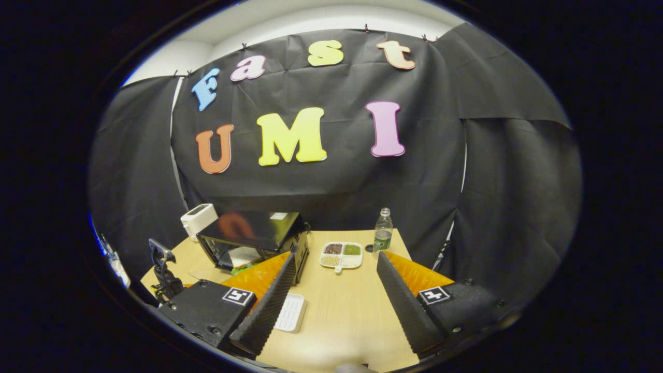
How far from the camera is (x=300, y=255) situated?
0.52m

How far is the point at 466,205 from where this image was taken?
665mm

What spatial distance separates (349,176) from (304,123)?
1.167 ft

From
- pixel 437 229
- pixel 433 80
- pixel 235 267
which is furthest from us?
pixel 437 229

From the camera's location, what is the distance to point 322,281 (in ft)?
1.53

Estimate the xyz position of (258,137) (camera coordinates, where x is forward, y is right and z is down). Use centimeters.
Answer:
(72.9, -36.9, -29.2)

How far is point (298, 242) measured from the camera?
52.7cm

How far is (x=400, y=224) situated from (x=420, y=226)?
132 mm

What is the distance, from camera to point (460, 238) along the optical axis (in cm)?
69.6

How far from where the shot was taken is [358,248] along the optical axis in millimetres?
605

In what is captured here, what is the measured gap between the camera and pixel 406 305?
0.216ft

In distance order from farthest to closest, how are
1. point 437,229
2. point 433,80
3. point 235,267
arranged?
point 437,229
point 433,80
point 235,267

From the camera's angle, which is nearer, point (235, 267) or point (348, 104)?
point (235, 267)

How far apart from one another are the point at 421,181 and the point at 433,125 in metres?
0.33

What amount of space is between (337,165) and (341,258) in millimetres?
451

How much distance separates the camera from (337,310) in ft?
1.12

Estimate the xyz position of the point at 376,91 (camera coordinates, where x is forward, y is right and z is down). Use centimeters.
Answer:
(63.6, 20.5, -52.4)

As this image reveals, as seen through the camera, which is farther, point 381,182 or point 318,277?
point 381,182

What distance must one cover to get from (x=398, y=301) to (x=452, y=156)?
0.87 metres

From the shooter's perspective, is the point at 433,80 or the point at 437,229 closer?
the point at 433,80

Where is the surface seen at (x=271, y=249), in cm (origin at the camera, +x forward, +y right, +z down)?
(37.5, -15.7, 17.3)

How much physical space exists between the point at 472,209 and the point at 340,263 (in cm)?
71.3

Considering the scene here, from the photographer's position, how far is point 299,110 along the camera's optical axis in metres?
0.69
